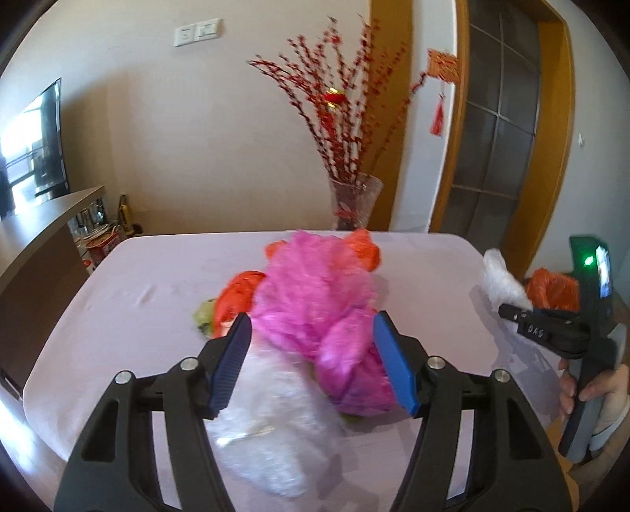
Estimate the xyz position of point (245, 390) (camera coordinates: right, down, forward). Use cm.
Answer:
(-4.0, 7.8, 12.3)

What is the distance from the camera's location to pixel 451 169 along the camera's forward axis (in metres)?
0.822

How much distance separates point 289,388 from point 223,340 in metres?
0.066

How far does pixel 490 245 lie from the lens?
146.8cm

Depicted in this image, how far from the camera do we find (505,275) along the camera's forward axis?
227 millimetres

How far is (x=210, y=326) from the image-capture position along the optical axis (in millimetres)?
215

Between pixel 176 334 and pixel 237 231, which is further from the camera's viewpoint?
pixel 237 231

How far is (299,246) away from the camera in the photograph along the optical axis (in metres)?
0.205

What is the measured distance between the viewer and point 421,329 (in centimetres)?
24.2

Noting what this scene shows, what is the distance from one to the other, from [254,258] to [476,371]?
31.9 cm

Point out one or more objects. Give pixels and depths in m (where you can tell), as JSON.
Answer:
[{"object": "clear plastic bag", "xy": [272, 425]}, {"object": "crumpled pink plastic bag", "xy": [315, 299], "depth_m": 0.167}]

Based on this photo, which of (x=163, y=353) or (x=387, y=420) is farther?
(x=163, y=353)

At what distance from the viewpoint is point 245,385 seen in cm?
12.5

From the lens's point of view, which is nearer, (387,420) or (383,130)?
(387,420)

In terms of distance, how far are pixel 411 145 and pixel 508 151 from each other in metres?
0.930

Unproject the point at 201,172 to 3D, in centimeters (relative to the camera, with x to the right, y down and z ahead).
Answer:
(-42.2, -31.9, 80.4)

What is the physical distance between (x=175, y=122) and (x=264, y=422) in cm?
94.1

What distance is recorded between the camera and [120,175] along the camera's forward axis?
2.458 ft
